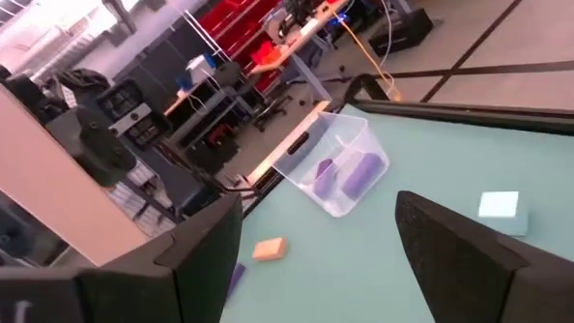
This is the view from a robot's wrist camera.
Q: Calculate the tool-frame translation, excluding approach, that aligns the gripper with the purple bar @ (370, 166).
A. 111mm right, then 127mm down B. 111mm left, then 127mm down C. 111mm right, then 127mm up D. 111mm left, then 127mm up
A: A. 111mm right, then 127mm down
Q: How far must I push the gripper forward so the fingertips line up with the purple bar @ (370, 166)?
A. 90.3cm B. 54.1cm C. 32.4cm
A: C. 32.4cm
